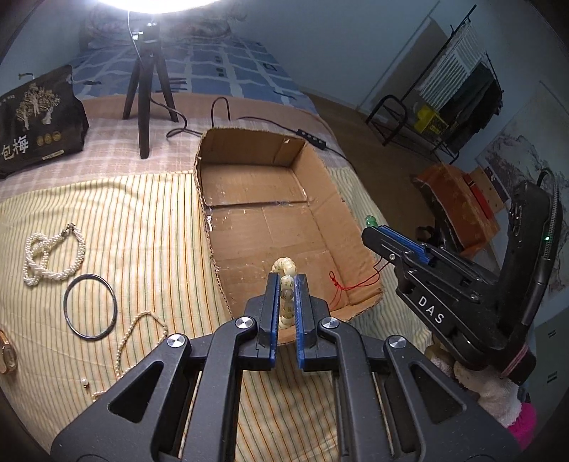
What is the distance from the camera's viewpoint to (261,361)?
0.065 m

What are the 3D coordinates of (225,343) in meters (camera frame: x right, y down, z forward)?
(-0.020, 0.041, 0.066)

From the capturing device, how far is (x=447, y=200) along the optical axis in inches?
49.02

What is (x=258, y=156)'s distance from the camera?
1.075ft

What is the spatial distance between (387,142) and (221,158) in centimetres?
169.9

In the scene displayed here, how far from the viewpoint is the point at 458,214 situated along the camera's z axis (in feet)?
3.849

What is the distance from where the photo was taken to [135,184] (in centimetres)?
23.5

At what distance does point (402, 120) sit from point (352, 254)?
1.669 m

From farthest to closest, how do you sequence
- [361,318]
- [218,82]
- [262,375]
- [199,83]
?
[218,82], [199,83], [361,318], [262,375]

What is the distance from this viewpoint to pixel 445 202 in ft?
4.137

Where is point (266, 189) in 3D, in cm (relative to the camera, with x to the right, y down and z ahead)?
(-2.7, -5.1, 31.8)

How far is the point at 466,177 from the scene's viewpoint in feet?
4.387

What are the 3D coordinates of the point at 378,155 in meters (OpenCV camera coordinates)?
(0.692, -0.511, 1.460)

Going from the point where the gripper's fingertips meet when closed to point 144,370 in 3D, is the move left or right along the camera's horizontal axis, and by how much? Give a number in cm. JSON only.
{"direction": "left", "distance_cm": 4.6}

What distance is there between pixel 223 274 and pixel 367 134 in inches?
69.55

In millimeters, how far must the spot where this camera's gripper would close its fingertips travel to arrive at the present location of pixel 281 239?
152

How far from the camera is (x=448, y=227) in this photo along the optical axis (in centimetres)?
126.2

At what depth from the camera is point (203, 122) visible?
0.362 m

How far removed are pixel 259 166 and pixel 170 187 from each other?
0.142 m

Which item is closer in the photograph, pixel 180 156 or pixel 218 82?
pixel 180 156

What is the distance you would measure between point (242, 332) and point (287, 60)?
1.791 m

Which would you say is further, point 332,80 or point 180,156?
point 332,80

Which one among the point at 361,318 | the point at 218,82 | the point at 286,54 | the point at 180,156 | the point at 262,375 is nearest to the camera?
the point at 262,375

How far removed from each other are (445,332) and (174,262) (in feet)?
0.803

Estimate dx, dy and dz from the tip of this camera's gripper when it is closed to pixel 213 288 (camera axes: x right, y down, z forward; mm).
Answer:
(-76, 34, 88)

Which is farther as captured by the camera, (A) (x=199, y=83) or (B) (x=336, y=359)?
(A) (x=199, y=83)

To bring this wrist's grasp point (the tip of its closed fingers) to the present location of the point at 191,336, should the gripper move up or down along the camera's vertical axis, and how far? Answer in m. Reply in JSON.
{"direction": "down", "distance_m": 0.075}
